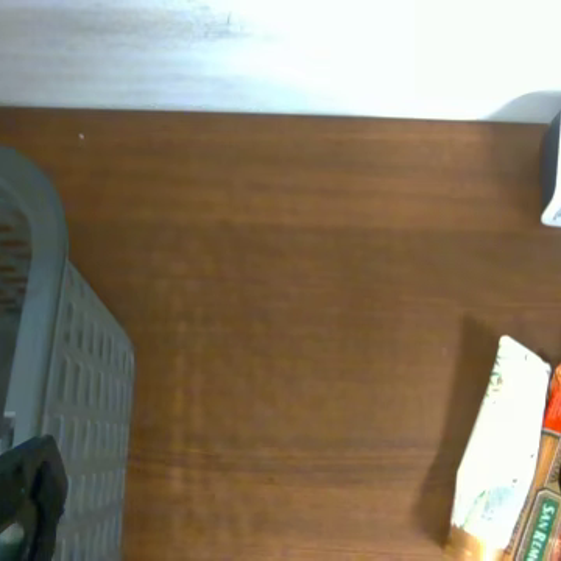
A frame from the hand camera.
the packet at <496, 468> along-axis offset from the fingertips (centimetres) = 27.5
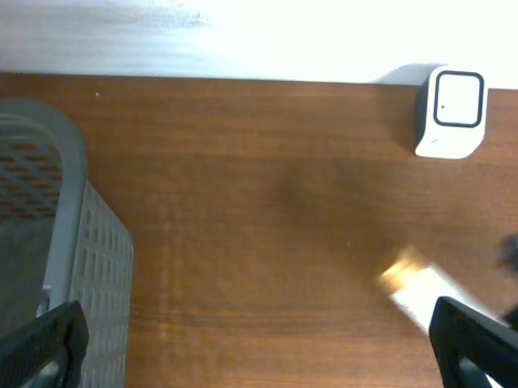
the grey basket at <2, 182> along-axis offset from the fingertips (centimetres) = 29.6
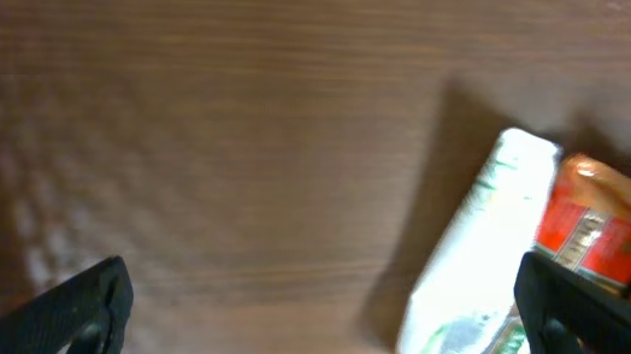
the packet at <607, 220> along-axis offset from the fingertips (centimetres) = 14.1
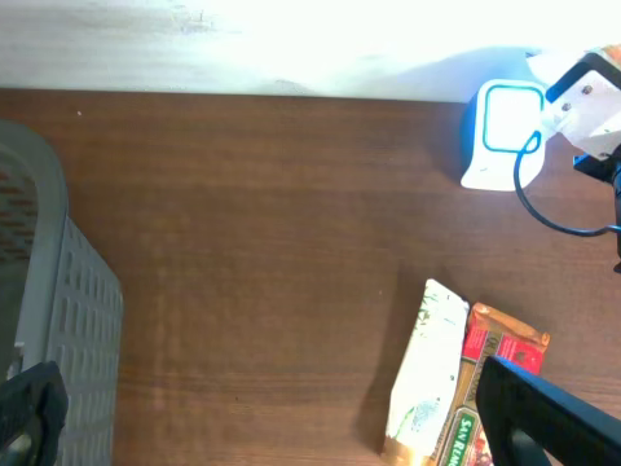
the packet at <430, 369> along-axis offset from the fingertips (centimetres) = 28.9
